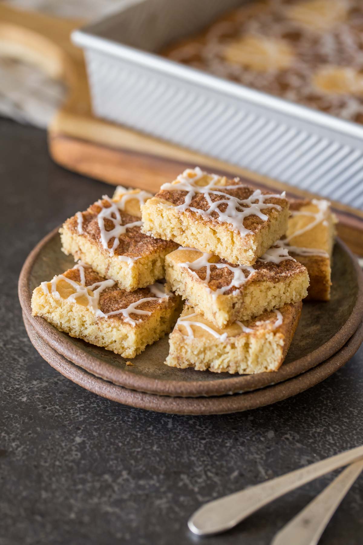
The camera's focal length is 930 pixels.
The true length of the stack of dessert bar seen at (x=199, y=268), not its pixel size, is 15.5cm.
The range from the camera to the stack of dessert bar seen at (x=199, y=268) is 48.0cm.
